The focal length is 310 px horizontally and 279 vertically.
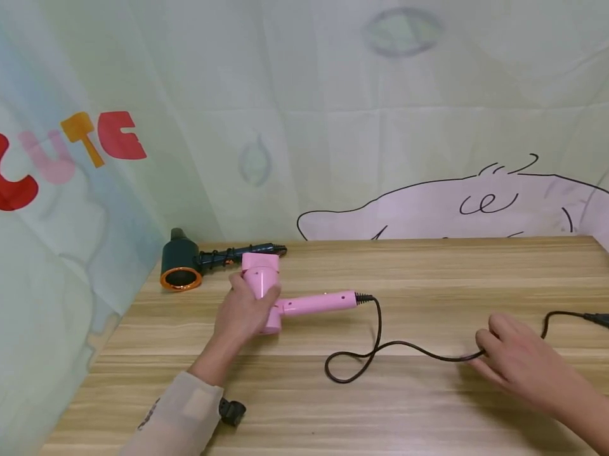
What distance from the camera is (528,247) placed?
664 mm

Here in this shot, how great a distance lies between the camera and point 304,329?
1.835 feet

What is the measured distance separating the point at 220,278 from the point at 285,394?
293 millimetres

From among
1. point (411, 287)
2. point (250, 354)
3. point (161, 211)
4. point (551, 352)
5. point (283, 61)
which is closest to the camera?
point (551, 352)

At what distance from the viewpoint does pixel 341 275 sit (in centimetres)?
65.1

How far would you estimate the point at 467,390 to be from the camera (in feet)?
1.498

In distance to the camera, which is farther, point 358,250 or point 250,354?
point 358,250

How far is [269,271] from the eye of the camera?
561 millimetres

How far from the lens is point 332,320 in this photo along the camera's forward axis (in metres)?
0.572

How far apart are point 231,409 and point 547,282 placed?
622 mm

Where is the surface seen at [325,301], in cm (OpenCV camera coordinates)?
(3.5, 13.5, 50.7)

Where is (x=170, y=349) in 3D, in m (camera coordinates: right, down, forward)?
(-0.230, 0.232, 0.547)

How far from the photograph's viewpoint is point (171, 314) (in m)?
0.607

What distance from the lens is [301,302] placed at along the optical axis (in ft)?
1.694

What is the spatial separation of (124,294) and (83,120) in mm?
349

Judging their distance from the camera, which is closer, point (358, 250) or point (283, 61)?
point (283, 61)

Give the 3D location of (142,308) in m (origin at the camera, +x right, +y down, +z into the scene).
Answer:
(-0.316, 0.175, 0.625)

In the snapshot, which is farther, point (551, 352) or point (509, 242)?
point (509, 242)

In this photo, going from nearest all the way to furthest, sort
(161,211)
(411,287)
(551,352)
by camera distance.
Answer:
(551,352) → (411,287) → (161,211)

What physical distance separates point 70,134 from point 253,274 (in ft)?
1.214

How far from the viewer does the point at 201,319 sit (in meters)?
0.594

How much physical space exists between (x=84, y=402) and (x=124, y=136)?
487mm

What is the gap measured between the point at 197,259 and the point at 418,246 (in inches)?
19.10
